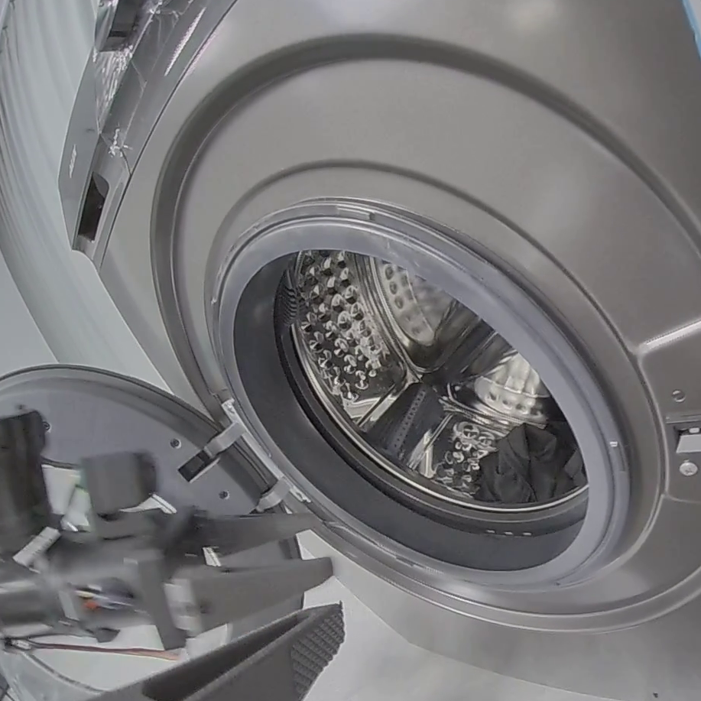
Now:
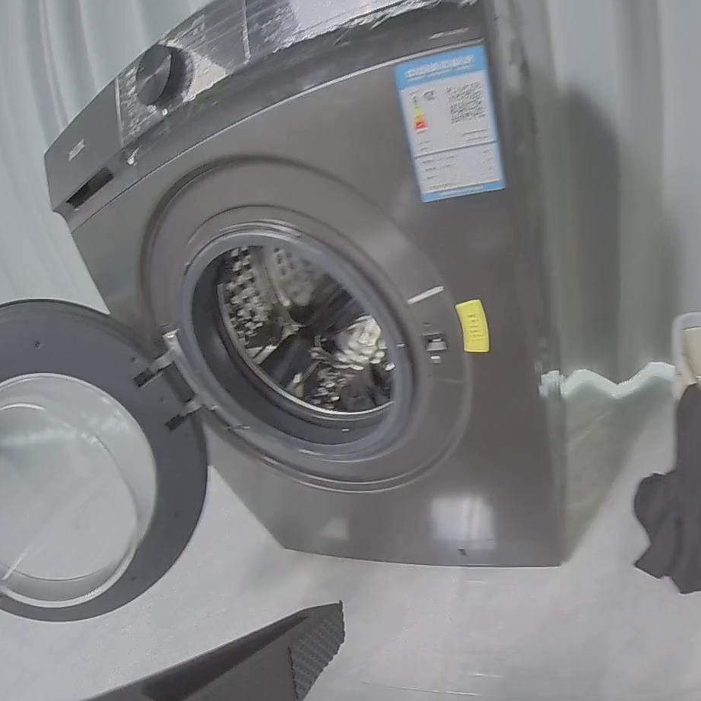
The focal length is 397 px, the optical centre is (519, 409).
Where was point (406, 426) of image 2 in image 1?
[608, 559]
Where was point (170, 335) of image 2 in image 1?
[230, 404]
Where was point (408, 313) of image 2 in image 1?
[630, 369]
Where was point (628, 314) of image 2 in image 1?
out of view
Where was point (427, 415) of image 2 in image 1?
[647, 553]
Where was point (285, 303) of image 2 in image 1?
[404, 343]
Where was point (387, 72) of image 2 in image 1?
out of view
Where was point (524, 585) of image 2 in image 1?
out of view
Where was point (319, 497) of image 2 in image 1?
[454, 617]
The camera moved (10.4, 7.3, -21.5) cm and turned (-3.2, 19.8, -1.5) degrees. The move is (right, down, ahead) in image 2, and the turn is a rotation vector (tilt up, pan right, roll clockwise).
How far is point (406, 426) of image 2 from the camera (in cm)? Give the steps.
Same point in image 1: (608, 559)
Lens distortion: too large to triangulate
Estimated depth ~ 49.0 cm
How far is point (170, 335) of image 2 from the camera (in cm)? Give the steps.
Same point in image 1: (230, 404)
Lens distortion: too large to triangulate
Estimated depth ~ 43.2 cm
